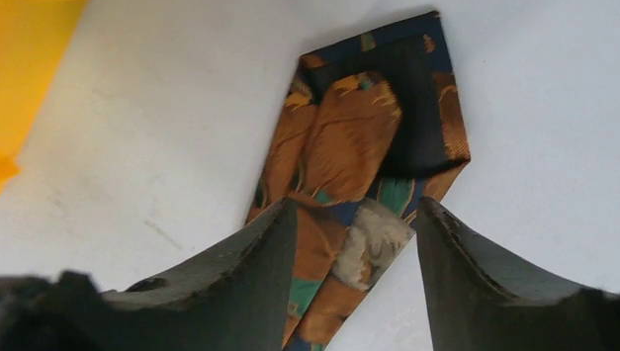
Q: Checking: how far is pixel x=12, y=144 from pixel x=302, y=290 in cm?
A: ~17.2cm
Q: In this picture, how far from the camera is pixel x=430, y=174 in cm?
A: Close to 16.5cm.
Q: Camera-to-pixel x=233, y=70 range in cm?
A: The depth is 19.0cm.
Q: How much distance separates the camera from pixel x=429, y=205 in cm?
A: Approximately 12.9cm.
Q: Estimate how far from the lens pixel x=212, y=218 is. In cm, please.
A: Roughly 23.5cm.
